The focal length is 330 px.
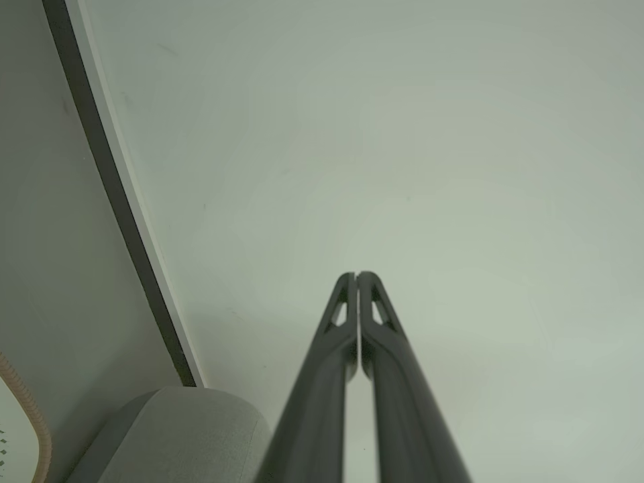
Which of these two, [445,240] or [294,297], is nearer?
[445,240]

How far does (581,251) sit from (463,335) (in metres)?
0.324

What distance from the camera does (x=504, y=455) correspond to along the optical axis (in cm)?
99.4

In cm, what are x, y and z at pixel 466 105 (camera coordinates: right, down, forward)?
(24.8, -23.4, 54.8)

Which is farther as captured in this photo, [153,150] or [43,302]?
[153,150]

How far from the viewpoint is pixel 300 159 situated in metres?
0.625

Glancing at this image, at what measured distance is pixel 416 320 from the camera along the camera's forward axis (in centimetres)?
77.1

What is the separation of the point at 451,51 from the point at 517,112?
15.6 cm

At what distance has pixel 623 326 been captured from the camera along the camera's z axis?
0.711 m

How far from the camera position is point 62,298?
1.958 feet

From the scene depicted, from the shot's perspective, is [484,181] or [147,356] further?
[147,356]

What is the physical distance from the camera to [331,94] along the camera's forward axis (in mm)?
566

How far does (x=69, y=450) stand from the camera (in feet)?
1.934

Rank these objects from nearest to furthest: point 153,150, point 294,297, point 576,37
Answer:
point 576,37
point 153,150
point 294,297

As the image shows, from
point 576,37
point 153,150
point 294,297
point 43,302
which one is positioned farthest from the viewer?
point 294,297

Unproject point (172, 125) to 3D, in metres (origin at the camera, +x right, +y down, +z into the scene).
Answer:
(-0.270, -0.211, 0.622)

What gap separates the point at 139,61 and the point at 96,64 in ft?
0.245

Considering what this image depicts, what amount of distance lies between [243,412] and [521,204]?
69.9 cm

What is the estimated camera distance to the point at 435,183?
616 millimetres

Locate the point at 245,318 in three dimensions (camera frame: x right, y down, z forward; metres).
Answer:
(-0.190, 0.194, 0.826)

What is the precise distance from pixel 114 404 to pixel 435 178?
0.817m

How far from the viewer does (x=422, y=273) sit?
0.711 meters

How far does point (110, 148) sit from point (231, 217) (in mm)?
250
